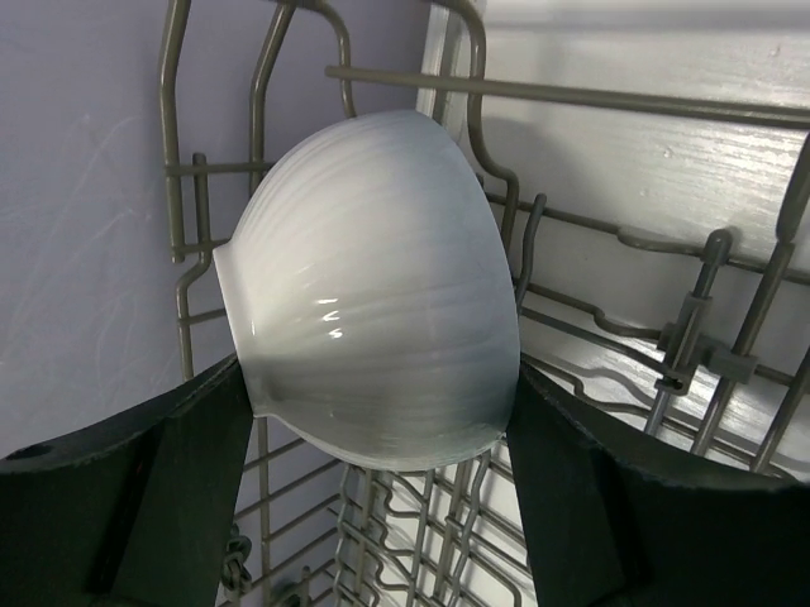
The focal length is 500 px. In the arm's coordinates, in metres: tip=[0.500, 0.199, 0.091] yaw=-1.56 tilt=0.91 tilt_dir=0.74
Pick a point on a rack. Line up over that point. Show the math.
Rack: at (443, 512)
Spot straight below the gripper: (383, 365)
Offset right in the picture: about -0.031 m, after correcting for the viewing angle (in raw pixels, the point is right of the landing spot)
Offset up in the picture: about -0.112 m
Picture right, in the arm's axes = (cos(yaw), sin(yaw)) = (cos(-1.56), sin(-1.56)) = (0.011, -1.000)
Picture up, in the arm's axes = (-sin(yaw), cos(yaw)) = (1.000, 0.011)
Move = offset right * picture right + offset up * picture up = -0.031 * (0.011, -1.000) + (-0.112) * (1.000, 0.011) = (-0.112, 0.030) m
Target = tip + move = (0.500, 0.199) + (-0.112, 0.030) = (0.388, 0.229) m
Distance to move = sqrt((-0.112)^2 + 0.030^2) = 0.116 m
Lined up to begin with (within 0.02 m)? 0.116 >= 0.02, so no
